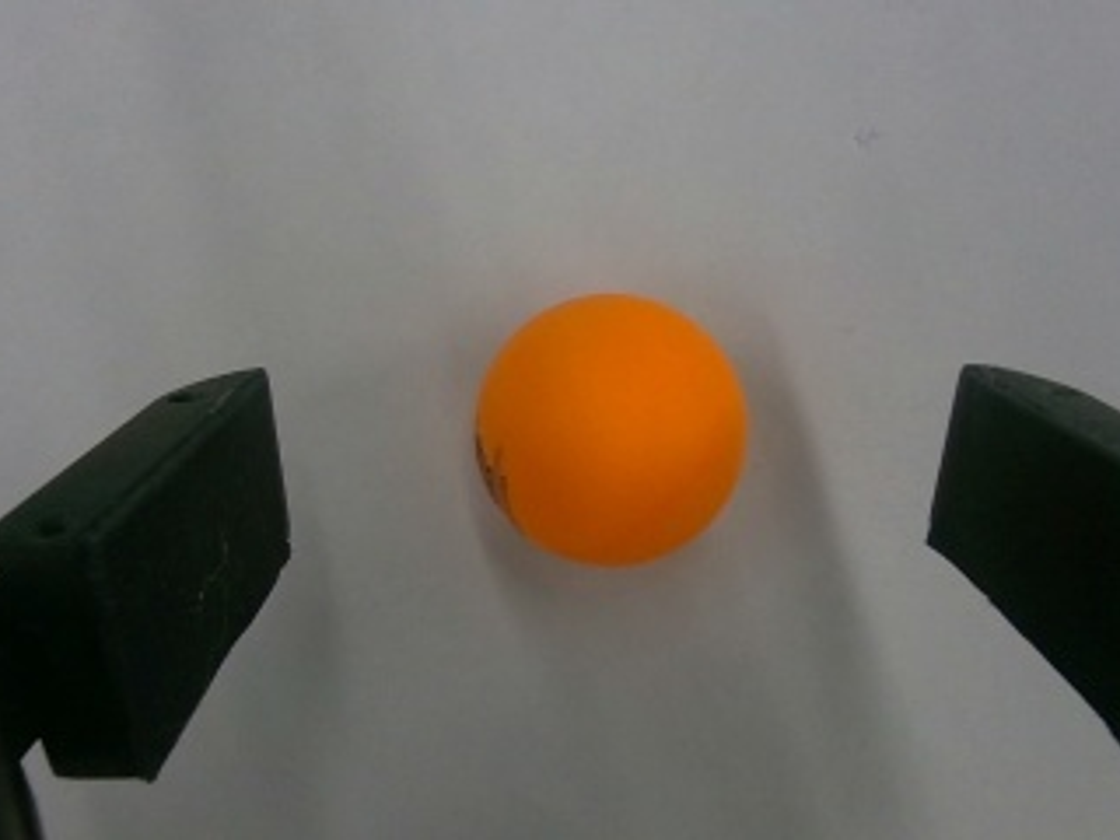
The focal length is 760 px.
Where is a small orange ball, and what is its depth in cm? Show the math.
Position in the image: (610, 428)
Edge pixels: (477, 430), (747, 430)
Size in the image = 747 − 477 = 270 px
Actual size ≈ 3.7 cm
Depth = focal length × actual size ÷ size in the image = 760 × 3.7 ÷ 270 = 10.4 cm
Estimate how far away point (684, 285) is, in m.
0.136
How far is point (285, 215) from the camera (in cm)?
13.7
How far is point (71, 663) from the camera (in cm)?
6.3
